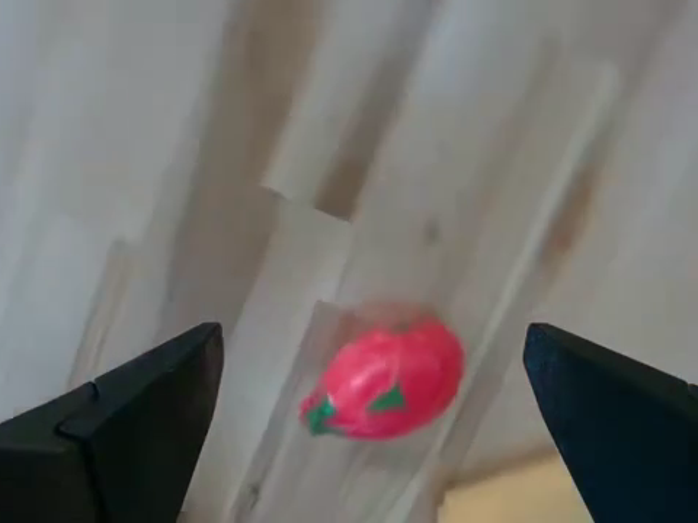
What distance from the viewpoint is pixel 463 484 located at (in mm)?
252

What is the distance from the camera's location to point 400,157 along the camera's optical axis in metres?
0.231

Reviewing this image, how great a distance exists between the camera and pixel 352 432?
19.9cm

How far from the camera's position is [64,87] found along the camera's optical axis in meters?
0.220

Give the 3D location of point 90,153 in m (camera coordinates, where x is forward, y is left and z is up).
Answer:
(0.223, 0.124, 0.052)

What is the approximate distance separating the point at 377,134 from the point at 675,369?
0.207m

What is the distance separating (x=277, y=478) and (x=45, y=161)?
0.197 metres

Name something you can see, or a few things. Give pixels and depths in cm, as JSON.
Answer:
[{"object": "glossy rounded red fruit", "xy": [386, 384], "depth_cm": 19.3}]

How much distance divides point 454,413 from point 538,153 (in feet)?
0.449

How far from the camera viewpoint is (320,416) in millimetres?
199

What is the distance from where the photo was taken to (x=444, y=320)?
0.246 meters

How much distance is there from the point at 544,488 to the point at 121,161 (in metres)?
0.279

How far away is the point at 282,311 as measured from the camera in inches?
9.20

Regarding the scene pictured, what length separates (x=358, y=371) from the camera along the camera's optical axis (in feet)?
0.641

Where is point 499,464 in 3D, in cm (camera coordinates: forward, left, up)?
(25.4, -8.2, -11.0)
